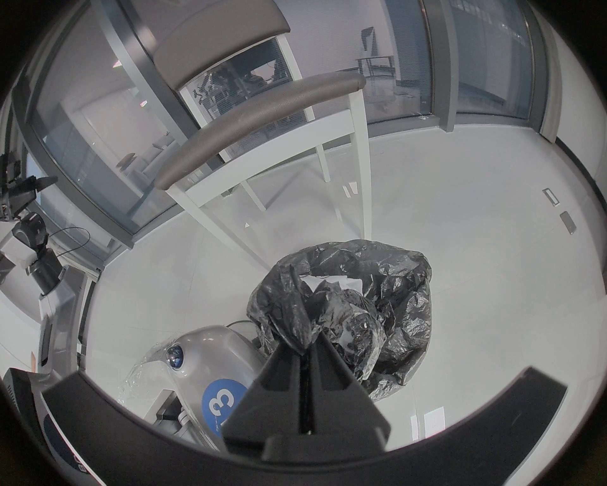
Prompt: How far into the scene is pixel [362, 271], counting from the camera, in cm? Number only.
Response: 21.2

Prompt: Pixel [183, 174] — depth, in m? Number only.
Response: 0.199

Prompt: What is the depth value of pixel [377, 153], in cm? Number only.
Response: 74.1

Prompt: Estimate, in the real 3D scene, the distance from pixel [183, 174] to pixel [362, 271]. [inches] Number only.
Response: 11.5

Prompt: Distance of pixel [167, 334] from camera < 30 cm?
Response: No

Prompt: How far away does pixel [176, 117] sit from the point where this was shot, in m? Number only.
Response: 0.567

